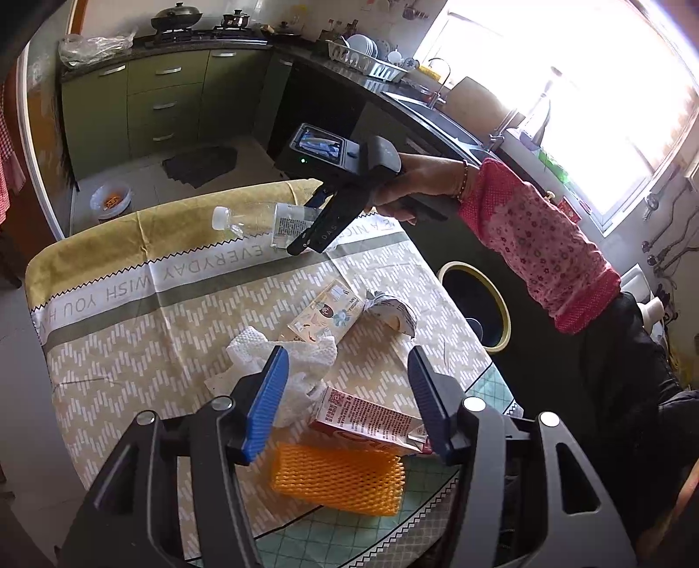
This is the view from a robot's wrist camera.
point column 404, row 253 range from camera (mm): 470
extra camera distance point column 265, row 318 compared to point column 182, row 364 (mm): 70
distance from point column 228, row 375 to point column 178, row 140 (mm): 1740
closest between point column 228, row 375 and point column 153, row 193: point column 228, row 375
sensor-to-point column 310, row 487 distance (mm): 191
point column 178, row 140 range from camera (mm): 1272
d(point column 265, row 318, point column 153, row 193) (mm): 1447
